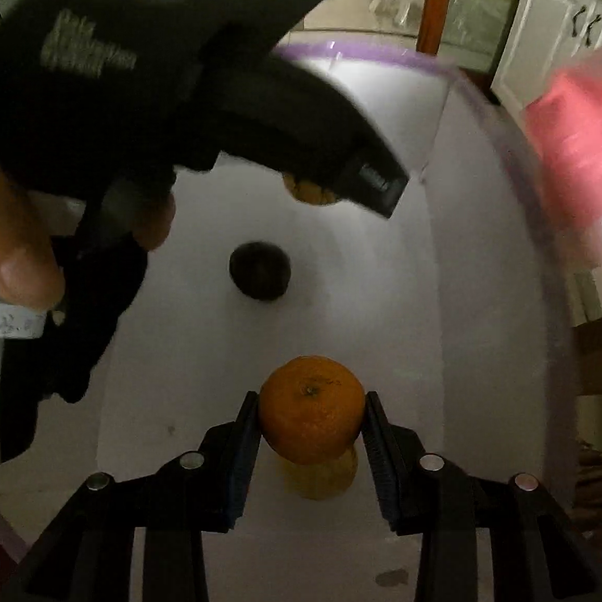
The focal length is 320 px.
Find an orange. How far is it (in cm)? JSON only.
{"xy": [310, 410], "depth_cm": 10.0}
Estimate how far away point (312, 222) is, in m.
0.24
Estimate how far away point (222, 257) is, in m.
0.23
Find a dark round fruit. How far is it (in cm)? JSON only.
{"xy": [258, 267], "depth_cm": 20.7}
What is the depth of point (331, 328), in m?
0.21
